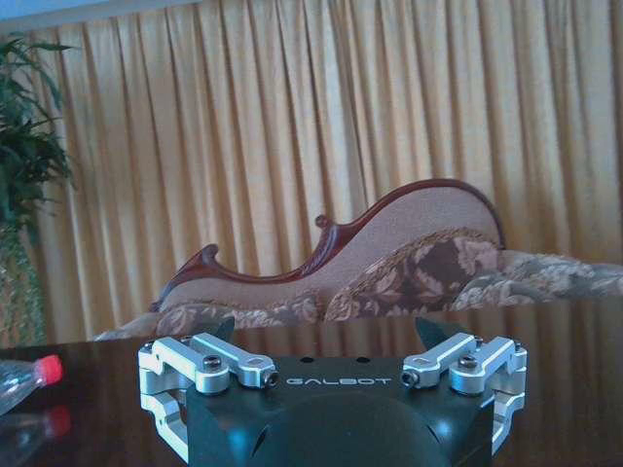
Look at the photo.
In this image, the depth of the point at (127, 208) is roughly 243.1 centimeters.
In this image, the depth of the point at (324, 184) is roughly 227.0 centimeters.
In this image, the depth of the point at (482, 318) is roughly 55.3 centimeters.
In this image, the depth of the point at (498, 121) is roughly 221.2 centimeters.
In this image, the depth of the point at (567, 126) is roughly 219.4 centimeters.
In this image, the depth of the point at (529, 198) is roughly 222.3 centimeters.
